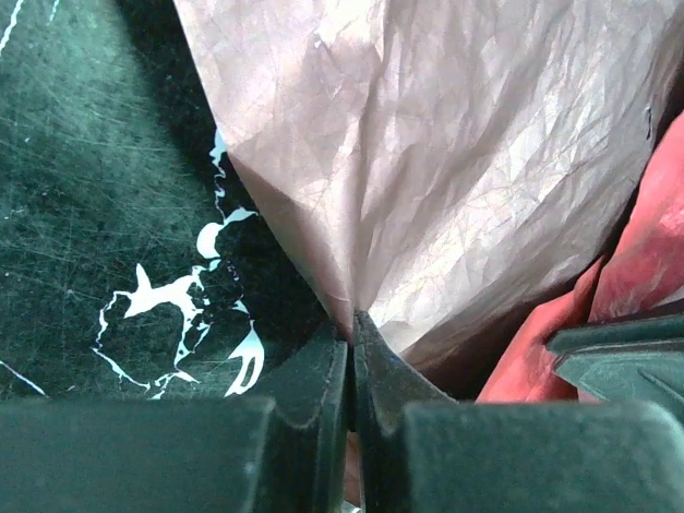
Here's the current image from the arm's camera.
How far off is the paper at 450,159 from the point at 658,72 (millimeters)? Close to 110 mm.
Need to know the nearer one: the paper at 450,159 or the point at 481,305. The paper at 450,159.
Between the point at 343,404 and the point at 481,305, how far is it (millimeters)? Around 114 mm.
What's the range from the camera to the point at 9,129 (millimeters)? Close to 90 mm.
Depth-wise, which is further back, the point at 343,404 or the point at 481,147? the point at 481,147
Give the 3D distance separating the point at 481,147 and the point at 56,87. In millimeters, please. Straight line: 119 mm.
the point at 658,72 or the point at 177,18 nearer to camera The point at 177,18 is closer.
